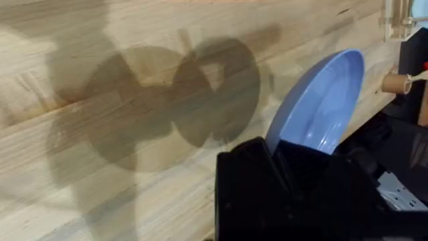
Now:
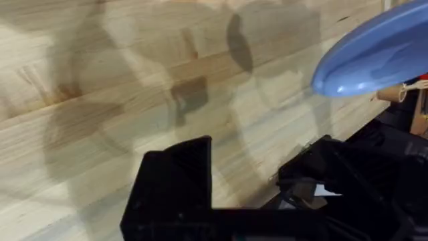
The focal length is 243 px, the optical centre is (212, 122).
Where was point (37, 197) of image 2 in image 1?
[42, 203]
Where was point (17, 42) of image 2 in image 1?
[14, 50]
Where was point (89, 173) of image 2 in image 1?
[92, 177]
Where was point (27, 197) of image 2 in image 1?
[32, 203]
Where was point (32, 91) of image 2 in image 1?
[31, 98]
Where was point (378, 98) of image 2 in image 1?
[383, 90]
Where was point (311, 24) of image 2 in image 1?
[311, 18]
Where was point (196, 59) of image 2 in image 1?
[194, 59]
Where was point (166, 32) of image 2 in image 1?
[163, 33]
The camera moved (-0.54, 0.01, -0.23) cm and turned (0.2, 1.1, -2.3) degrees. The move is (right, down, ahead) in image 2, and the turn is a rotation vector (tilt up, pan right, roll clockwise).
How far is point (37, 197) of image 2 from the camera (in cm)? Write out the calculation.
Same point in image 1: (42, 203)
Lens distortion: small
Corrected for the turn = (42, 203) rotated by (-0.2, -1.1, 2.3) degrees = (32, 198)
Parallax in x = 32 − 37 = -5 px, too small to triangulate
Depth ≈ 28.5 cm
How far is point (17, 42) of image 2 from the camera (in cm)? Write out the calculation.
Same point in image 1: (14, 50)
Lens distortion: small
Corrected for the turn = (14, 50) rotated by (-0.2, -1.1, 2.3) degrees = (9, 42)
Parallax in x = 9 − 17 = -8 px, too small to triangulate
Depth ≈ 24.0 cm
